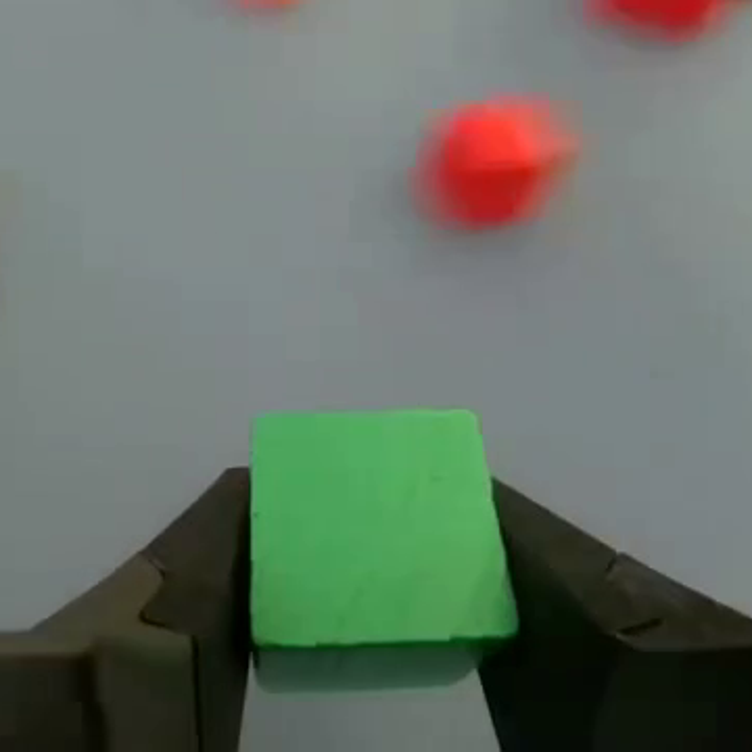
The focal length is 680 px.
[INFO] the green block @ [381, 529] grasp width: 3.1 cm
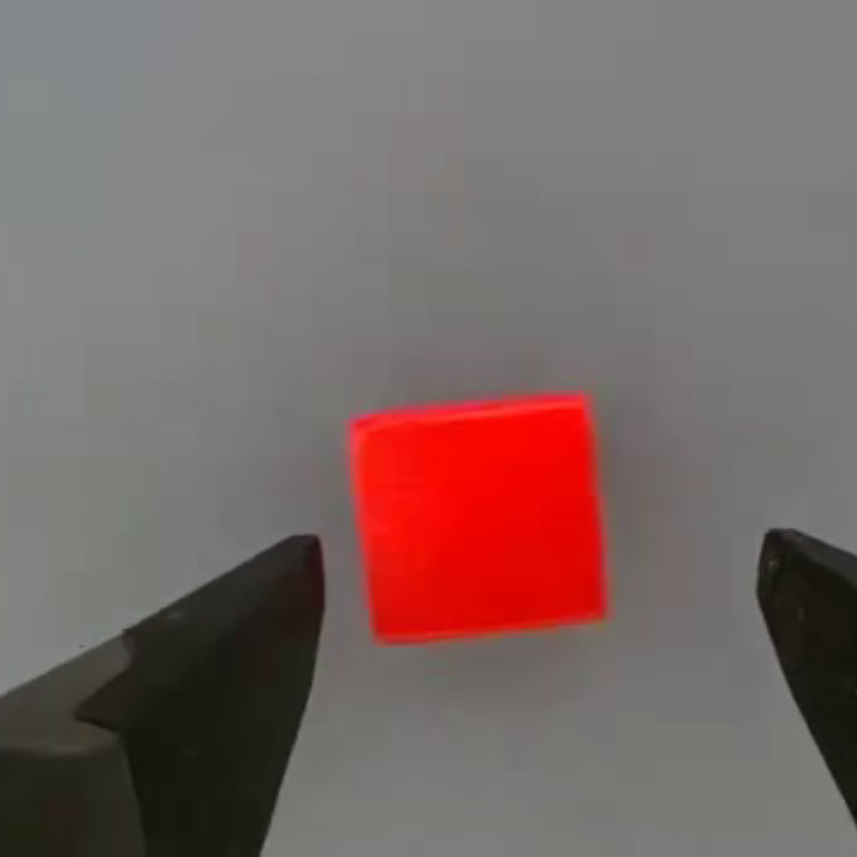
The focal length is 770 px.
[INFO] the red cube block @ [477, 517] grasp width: 3.1 cm
